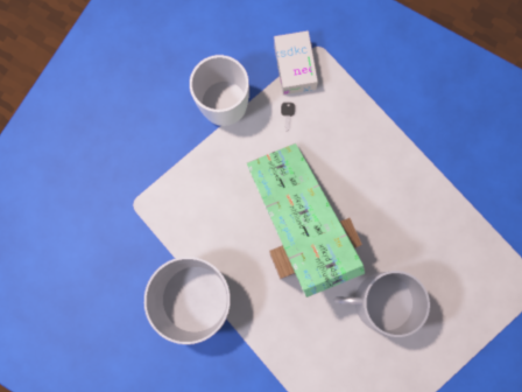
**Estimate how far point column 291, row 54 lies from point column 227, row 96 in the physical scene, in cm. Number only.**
12

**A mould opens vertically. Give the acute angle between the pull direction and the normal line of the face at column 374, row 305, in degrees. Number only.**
0

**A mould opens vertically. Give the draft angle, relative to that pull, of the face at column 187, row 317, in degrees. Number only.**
90

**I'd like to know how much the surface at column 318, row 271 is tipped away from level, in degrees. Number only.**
34

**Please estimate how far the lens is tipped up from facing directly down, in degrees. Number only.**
9

